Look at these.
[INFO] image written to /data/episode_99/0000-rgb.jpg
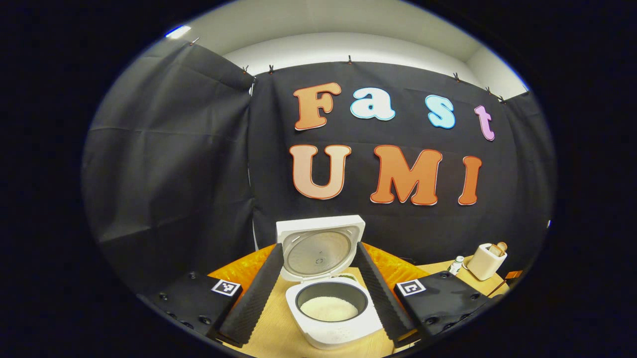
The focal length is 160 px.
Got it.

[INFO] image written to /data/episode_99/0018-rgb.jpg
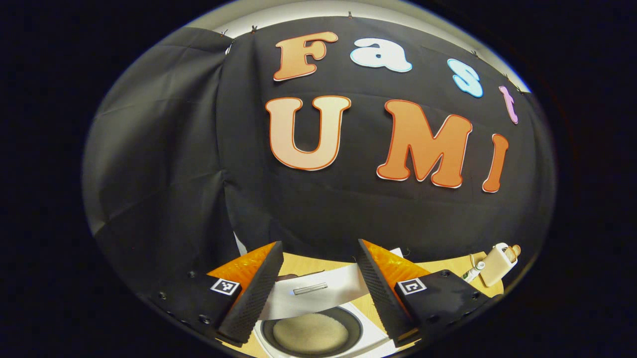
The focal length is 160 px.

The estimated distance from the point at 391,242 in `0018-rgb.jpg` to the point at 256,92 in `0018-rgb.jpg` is 88.7 centimeters.
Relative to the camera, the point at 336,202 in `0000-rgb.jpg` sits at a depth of 77.7 centimeters.
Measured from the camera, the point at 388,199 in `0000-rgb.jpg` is 70.3 centimeters away.
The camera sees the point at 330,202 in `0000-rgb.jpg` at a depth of 78.5 centimeters.
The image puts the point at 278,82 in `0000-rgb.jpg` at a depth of 85.3 centimeters.
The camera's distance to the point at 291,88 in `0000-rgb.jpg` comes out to 83.0 centimeters.
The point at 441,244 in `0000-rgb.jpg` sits 61.1 centimeters from the camera.
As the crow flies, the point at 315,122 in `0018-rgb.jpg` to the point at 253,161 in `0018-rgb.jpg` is 32.4 centimeters.
